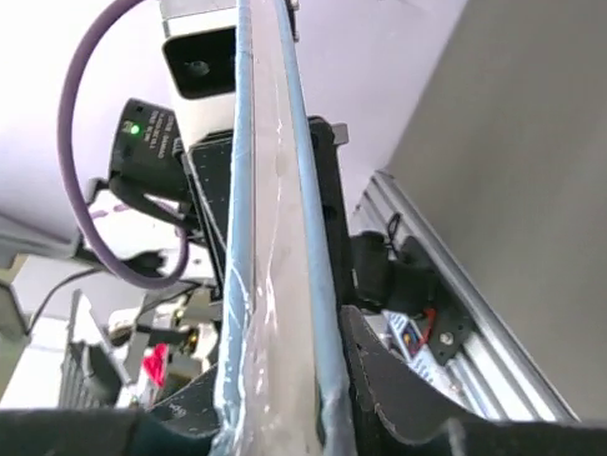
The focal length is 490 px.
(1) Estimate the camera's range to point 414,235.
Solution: Roughly 67.4cm.
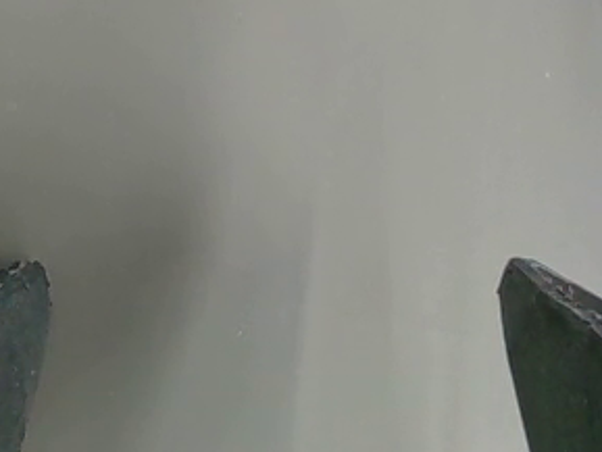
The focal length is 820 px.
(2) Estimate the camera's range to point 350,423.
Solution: Roughly 20.8cm.
